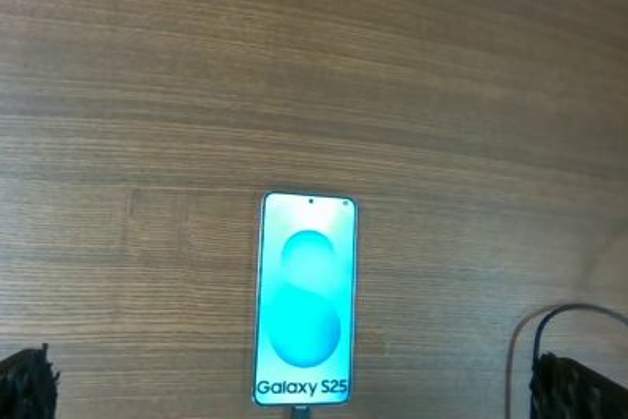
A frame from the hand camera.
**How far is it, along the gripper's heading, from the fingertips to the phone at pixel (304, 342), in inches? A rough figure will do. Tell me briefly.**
Approximately 8 inches.

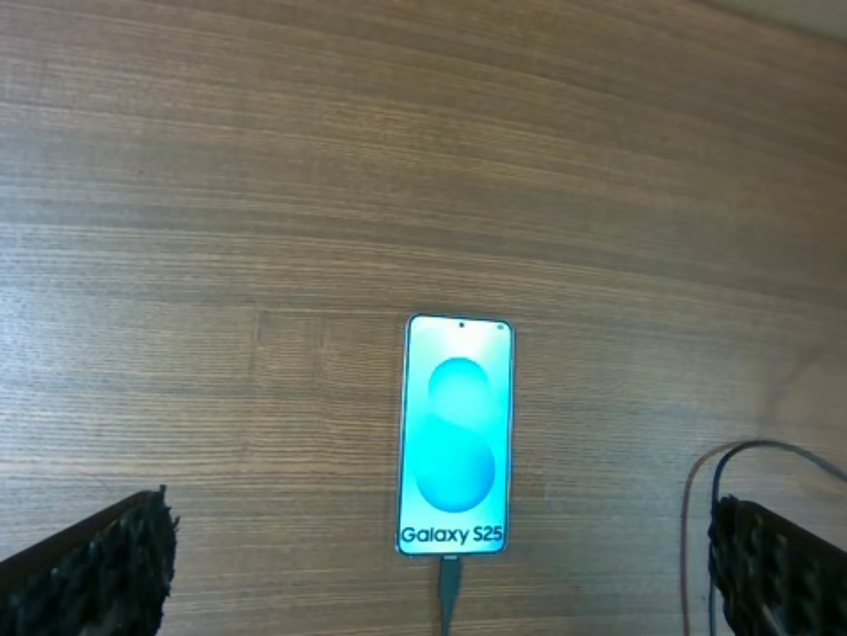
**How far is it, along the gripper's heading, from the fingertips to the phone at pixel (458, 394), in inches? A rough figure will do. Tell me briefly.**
Approximately 9 inches.

